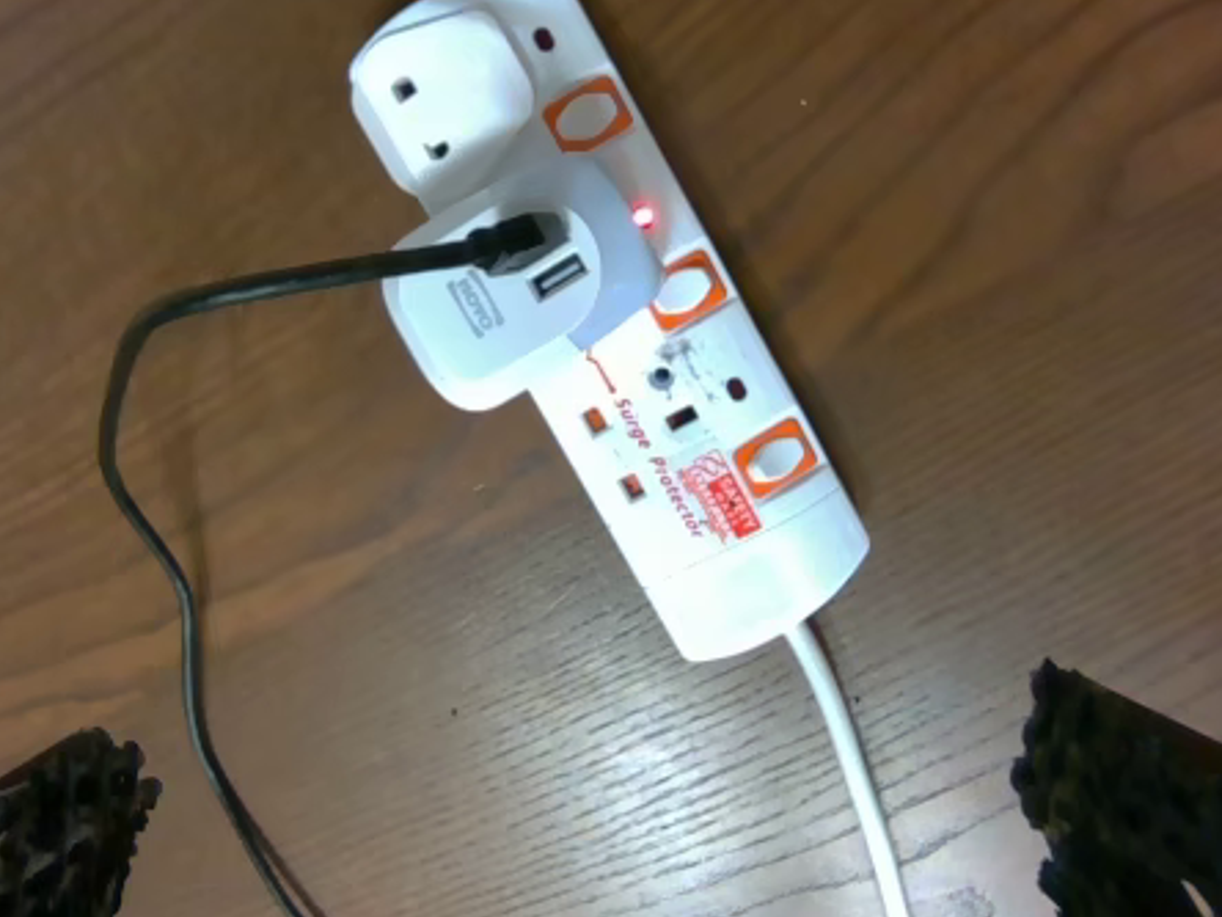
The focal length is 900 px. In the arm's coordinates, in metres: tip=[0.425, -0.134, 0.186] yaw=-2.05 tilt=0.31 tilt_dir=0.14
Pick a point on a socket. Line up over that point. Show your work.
Socket: pixel (730, 483)
Going straight down, the gripper lands at: (653, 471)
Offset right in the image: about 0.022 m
Offset up in the image: about -0.002 m
Image right, in the arm's axes = (cos(yaw), sin(yaw)) = (cos(-2.05), sin(-2.05)) = (-0.461, -0.887)
Image up, in the arm's axes = (-sin(yaw), cos(yaw)) = (0.887, -0.461)
Move = offset right * image right + offset up * image up = 0.022 * (-0.461, -0.887) + (-0.002) * (0.887, -0.461) = (-0.012, -0.019) m
Goal = tip + move = (0.425, -0.134) + (-0.012, -0.019) = (0.413, -0.153) m
Length of the move = sqrt((-0.012)^2 + (-0.019)^2) = 0.022 m
Already lined up (within 0.02 m)? 0.022 >= 0.02, so no
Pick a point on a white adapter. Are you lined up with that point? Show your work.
White adapter: pixel (483, 307)
Going straight down, the gripper lands at: (653, 471)
Offset right in the image: about -0.041 m
Offset up in the image: about 0.047 m
Image right, in the arm's axes = (cos(yaw), sin(yaw)) = (cos(-2.05), sin(-2.05)) = (-0.461, -0.887)
Image up, in the arm's axes = (-sin(yaw), cos(yaw)) = (0.887, -0.461)
Move = offset right * image right + offset up * image up = -0.041 * (-0.461, -0.887) + 0.047 * (0.887, -0.461) = (0.061, 0.015) m
Goal = tip + move = (0.425, -0.134) + (0.061, 0.015) = (0.486, -0.119) m
Length of the move = sqrt(0.061^2 + 0.015^2) = 0.063 m
Lined up (within 0.02 m)? 0.063 >= 0.02, so no
